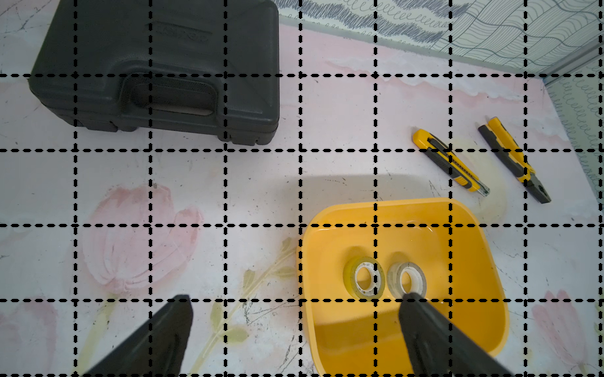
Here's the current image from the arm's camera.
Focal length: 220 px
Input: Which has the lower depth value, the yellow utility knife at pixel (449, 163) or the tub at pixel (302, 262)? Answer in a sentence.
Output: The tub sits closer.
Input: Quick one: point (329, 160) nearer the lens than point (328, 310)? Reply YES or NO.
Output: NO
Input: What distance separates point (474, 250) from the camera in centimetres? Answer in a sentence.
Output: Point (474, 250) sits about 29.7 centimetres away.
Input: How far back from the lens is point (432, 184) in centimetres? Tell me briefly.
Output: 37.1 centimetres from the camera.
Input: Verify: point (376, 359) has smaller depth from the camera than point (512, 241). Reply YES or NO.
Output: YES
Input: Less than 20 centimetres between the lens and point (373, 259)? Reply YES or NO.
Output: NO
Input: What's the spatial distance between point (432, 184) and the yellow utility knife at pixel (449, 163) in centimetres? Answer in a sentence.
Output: My estimate is 4.4 centimetres.
